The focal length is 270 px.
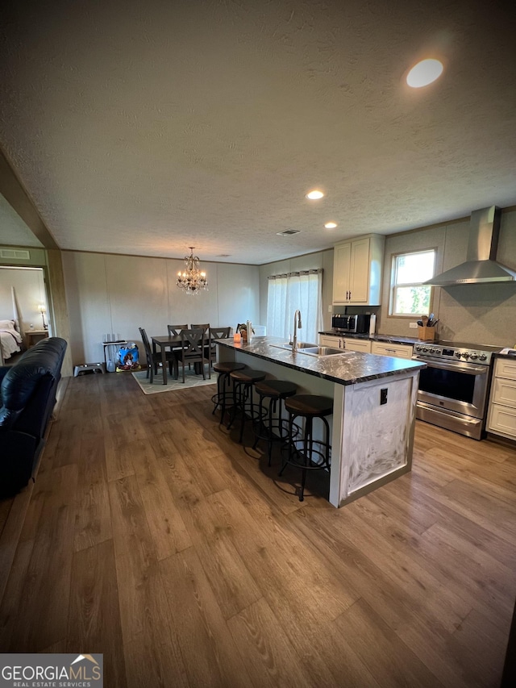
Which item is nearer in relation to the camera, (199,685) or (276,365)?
(199,685)

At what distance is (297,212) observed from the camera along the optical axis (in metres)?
3.20

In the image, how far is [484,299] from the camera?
3252 millimetres

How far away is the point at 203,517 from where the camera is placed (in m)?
1.85

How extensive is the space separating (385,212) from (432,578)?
336cm

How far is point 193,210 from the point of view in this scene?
309 cm

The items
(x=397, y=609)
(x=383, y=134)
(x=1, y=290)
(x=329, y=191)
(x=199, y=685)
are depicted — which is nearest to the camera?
(x=199, y=685)

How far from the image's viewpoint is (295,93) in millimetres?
1381

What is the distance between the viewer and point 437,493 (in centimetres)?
207

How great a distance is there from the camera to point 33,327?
8.27 meters

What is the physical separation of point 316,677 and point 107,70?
2732mm

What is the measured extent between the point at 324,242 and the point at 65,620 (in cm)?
511

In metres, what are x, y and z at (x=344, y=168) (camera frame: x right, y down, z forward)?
(0.70, -1.40, 2.16)

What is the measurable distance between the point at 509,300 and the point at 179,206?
3.87 metres

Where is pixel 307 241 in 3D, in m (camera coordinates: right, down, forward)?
(0.87, -1.80, 4.71)

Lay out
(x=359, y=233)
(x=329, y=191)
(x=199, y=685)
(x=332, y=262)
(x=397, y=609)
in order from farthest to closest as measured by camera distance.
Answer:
(x=332, y=262)
(x=359, y=233)
(x=329, y=191)
(x=397, y=609)
(x=199, y=685)

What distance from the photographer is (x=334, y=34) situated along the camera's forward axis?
1074 millimetres

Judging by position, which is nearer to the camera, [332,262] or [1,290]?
[332,262]

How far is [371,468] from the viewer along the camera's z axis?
210cm

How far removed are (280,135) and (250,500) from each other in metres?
2.54

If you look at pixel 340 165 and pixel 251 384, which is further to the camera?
pixel 251 384

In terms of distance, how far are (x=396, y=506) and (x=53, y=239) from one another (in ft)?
19.4

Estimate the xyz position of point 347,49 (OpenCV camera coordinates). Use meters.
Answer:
(0.38, -1.24, 1.14)
